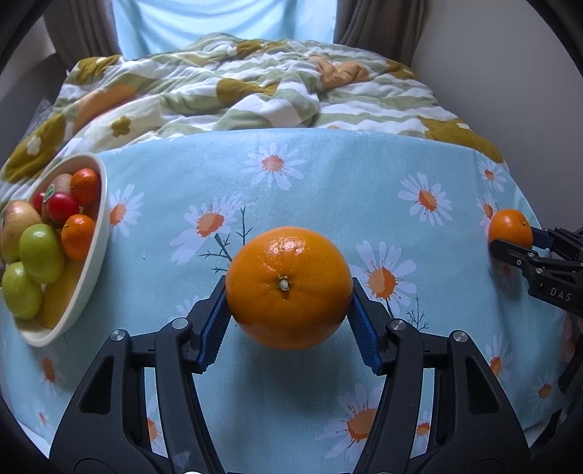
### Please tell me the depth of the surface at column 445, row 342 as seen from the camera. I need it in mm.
The camera sees the surface at column 445, row 342 at a depth of 63 millimeters.

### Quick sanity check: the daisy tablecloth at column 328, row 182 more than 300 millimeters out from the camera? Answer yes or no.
No.

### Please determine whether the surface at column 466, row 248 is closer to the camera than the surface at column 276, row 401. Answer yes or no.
No.

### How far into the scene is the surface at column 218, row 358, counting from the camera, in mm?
The estimated depth of the surface at column 218, row 358 from the camera is 115 millimeters.

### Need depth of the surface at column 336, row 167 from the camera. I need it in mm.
The surface at column 336, row 167 is at a depth of 191 millimeters.

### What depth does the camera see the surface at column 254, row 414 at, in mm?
Measured from the camera, the surface at column 254, row 414 is 98 millimeters away.

